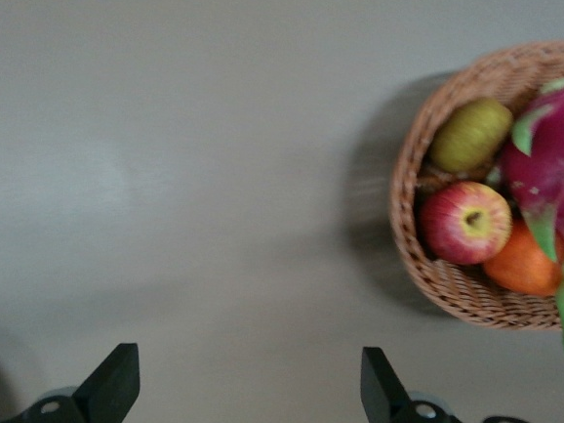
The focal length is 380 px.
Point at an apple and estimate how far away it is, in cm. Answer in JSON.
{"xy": [464, 220], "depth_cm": 31.1}
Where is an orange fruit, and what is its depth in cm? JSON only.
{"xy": [521, 269], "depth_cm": 31.9}
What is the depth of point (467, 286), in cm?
35.1
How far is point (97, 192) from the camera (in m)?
0.362
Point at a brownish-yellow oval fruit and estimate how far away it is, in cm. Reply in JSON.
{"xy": [469, 138], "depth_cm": 30.5}
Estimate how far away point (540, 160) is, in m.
0.292
